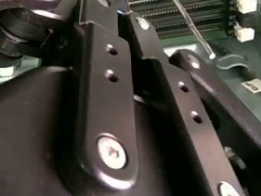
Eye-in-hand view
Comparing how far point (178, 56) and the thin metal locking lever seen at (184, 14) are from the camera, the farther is the thin metal locking lever seen at (184, 14).
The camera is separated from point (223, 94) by 4.9 inches.
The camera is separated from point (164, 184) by 3.3 inches.
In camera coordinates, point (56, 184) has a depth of 2.6 inches.
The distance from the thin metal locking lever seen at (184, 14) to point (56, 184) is 6.7 inches.
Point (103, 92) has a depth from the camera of 3.3 inches.
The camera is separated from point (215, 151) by 3.6 inches.
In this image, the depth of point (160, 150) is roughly 3.6 inches.
